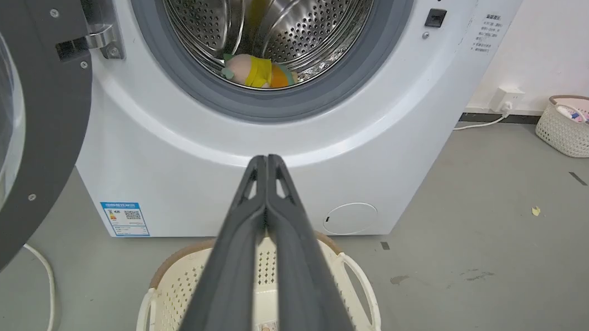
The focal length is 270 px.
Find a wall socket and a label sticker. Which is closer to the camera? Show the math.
Wall socket: pixel (509, 94), depth ≈ 99.9 cm
Label sticker: pixel (124, 213), depth ≈ 51.6 cm
Compare the depths: 51.6 < 99.9
Closer to the camera: label sticker
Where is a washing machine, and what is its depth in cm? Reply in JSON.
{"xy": [77, 44], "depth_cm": 29.1}
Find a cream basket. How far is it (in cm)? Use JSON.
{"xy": [163, 306], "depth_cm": 39.7}
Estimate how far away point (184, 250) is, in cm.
41.9
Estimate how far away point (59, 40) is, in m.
0.264
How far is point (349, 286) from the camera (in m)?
0.412
